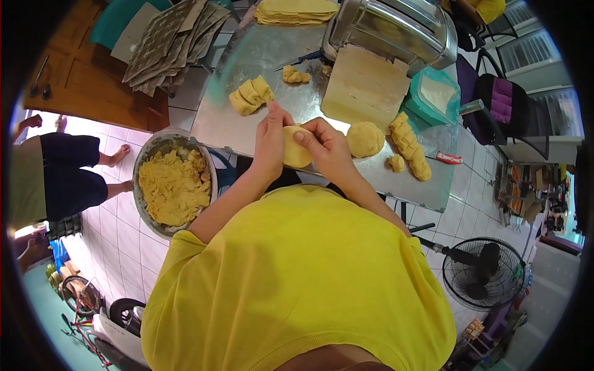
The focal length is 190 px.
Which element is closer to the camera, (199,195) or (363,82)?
(363,82)

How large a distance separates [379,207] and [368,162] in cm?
14.2

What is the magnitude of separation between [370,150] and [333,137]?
133mm

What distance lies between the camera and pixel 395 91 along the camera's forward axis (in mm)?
345

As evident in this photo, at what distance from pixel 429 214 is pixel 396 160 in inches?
41.08

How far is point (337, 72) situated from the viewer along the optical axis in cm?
33.6

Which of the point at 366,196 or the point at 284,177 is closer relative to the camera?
the point at 366,196

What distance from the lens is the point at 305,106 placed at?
388 millimetres

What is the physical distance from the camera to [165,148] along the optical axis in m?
0.614

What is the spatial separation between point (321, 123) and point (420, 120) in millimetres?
337

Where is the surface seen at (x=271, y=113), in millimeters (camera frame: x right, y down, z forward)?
(-39, -100, 243)

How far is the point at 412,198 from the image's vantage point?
0.424 metres

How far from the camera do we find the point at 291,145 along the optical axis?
0.289 metres

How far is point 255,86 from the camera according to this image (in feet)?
1.096

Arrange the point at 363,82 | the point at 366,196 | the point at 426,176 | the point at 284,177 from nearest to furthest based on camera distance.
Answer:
the point at 366,196, the point at 363,82, the point at 426,176, the point at 284,177

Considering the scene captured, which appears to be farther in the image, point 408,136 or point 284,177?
point 284,177

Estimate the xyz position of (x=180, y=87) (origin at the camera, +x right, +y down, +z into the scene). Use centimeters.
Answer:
(-76.0, -63.7, 91.3)

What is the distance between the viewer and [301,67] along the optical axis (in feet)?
1.786

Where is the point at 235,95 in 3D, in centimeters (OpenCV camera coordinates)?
(-13.4, -19.0, 34.4)

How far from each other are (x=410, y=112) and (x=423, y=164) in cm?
14.1

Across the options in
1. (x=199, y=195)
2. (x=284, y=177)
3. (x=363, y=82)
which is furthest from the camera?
(x=284, y=177)

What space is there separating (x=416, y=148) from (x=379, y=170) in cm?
10.7

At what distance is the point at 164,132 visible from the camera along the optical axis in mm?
555
